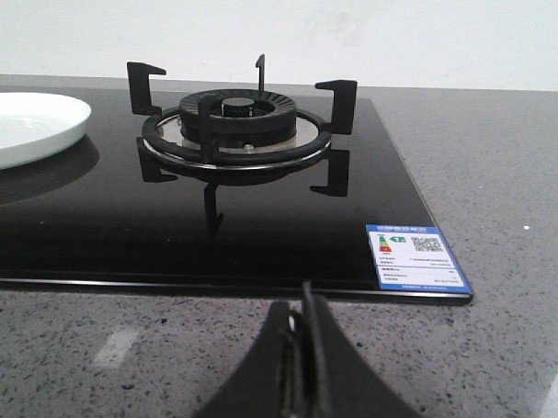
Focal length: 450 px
Question: Does the end effector have to travel left to line up with the plate at x=41, y=124? Answer yes or no.
Answer: yes

Question: Would the hand remain short of the plate at x=41, y=124 following a 50 cm forward move along its axis? Answer yes or no.
Answer: no

